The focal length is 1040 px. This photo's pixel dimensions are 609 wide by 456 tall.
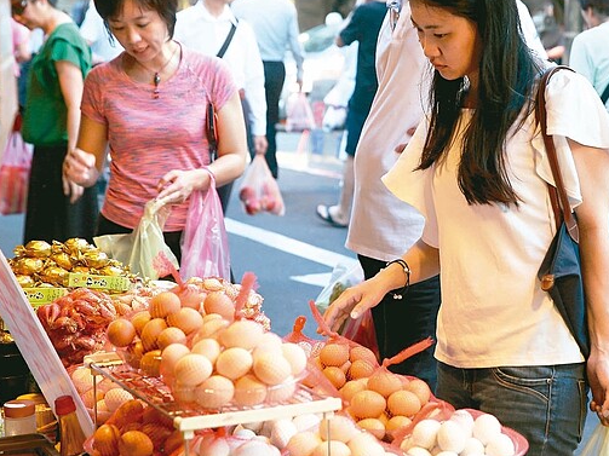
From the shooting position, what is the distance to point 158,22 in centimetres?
312

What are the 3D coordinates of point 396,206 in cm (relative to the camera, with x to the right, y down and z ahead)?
(28, -7, 314)

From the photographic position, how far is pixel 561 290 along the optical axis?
2.02m

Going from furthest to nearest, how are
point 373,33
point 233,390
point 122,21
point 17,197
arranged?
point 373,33
point 17,197
point 122,21
point 233,390

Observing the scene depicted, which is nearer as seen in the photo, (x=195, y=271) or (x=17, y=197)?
(x=195, y=271)

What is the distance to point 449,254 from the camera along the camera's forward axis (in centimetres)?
213

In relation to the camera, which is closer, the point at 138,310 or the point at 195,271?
the point at 138,310

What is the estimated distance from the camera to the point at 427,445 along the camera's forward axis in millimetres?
1710

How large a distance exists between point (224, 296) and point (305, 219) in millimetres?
7444

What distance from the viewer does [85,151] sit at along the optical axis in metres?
3.37

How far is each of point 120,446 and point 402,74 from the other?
163 cm

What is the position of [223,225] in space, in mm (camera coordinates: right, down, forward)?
(-262, -8, 3380)

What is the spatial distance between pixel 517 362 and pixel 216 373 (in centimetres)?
77

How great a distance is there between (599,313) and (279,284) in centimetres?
486

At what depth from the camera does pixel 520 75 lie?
199cm

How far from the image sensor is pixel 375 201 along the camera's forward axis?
10.4 ft

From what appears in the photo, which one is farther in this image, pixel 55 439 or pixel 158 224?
pixel 158 224

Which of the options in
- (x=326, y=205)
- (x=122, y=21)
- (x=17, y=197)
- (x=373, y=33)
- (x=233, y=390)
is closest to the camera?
(x=233, y=390)

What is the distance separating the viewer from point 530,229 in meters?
2.01

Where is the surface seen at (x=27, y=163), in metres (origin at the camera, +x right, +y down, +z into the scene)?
(-1.46, -0.34, 5.51)

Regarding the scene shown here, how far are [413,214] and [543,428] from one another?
3.95 feet

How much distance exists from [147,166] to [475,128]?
5.01 feet

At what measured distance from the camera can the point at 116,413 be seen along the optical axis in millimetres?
1835
